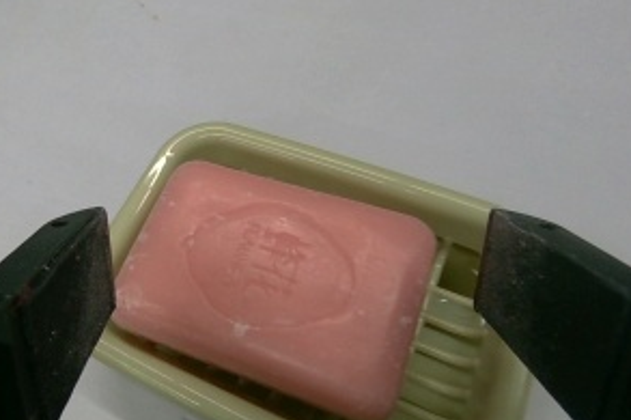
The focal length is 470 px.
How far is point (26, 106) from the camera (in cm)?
21.9
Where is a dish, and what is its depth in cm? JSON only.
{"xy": [466, 388], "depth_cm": 11.9}
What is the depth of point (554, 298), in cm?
7.7
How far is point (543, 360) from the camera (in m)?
0.08
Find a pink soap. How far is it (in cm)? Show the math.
Position in the image: (274, 283)
Edges: (132, 248), (414, 326)
Size in pixels = √((414 − 132)² + (326 − 248)²) = 293 px
True size ≈ 7.4 cm
Depth = focal length × true size / size in pixels = 470 × 7.4 / 293 = 11.9 cm
